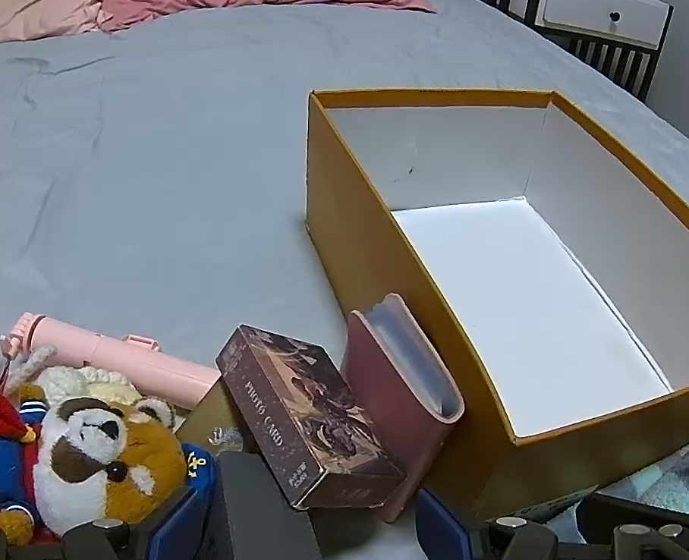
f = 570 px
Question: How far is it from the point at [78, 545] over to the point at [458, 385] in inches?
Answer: 7.0 inches

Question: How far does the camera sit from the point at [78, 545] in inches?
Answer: 3.2 inches

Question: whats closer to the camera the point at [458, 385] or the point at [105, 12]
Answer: the point at [458, 385]

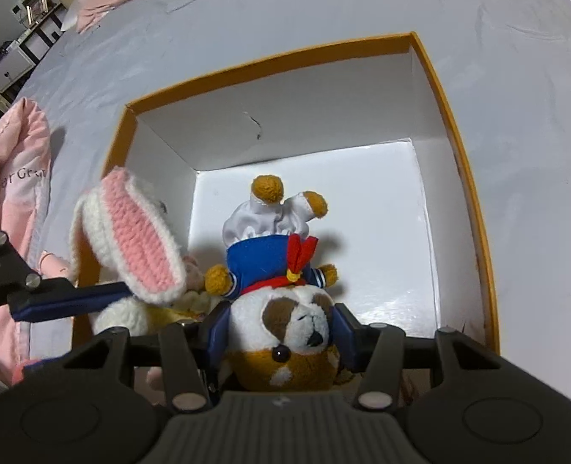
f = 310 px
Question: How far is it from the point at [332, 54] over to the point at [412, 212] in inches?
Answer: 5.0 inches

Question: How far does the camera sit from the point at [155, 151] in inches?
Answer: 9.3 inches

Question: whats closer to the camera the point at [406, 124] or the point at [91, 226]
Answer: the point at [91, 226]

